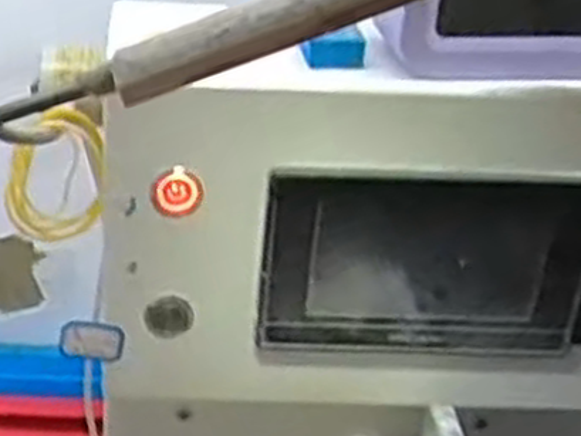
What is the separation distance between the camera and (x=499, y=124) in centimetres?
45.5

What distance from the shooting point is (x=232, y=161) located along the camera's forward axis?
445mm

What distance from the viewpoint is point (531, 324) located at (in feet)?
1.578

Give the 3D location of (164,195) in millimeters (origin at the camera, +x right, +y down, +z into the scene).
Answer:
(-52, -9, 443)

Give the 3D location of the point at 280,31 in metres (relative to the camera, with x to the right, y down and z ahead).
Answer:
(-0.003, -0.052, 0.309)

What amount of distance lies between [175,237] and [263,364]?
0.074m

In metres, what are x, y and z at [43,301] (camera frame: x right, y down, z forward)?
(-0.176, 0.059, 0.758)

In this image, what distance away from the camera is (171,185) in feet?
1.445

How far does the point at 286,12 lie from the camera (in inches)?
12.20

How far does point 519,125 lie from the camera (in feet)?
1.487

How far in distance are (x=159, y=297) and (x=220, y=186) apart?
0.183 ft

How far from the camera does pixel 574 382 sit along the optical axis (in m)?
0.500

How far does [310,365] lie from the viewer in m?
0.485

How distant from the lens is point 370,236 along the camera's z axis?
1.480 feet
